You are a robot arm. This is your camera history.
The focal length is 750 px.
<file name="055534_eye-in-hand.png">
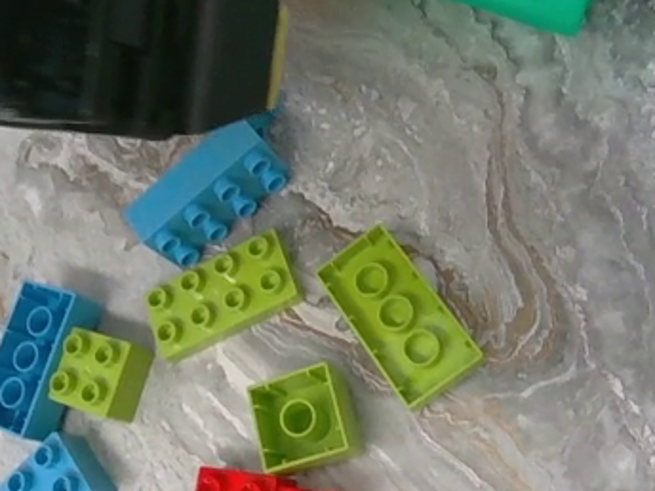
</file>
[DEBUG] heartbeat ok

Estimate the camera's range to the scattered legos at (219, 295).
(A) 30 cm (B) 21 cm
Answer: A
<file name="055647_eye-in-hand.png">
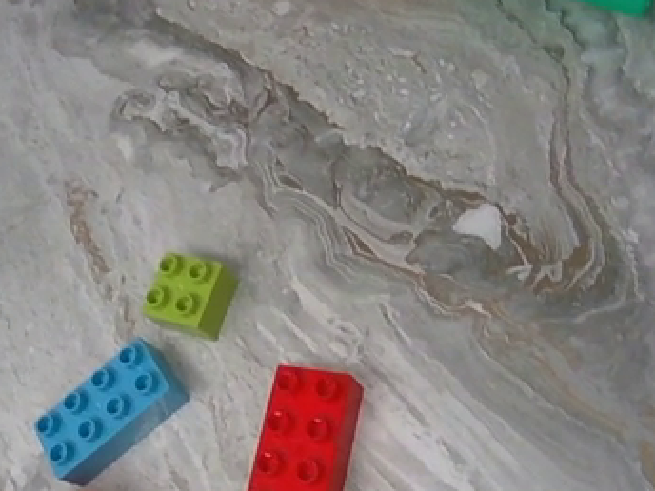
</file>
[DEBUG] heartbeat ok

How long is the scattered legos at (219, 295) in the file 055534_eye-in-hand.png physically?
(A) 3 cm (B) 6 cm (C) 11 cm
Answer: B
